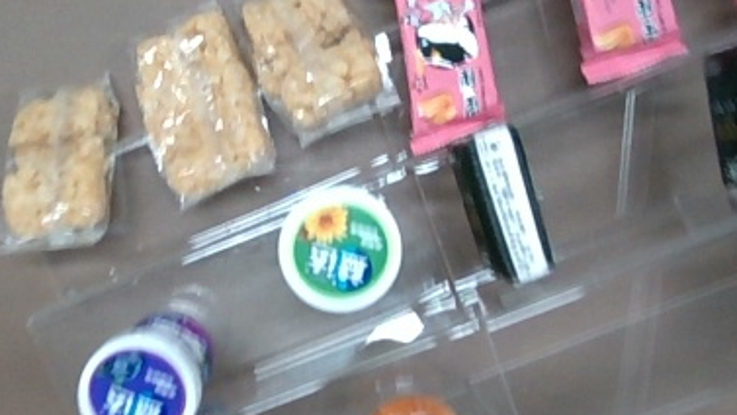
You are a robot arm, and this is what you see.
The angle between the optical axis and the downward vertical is 4°.
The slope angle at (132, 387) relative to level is 2°.
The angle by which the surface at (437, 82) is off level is 7°.
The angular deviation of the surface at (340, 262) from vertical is 86°.
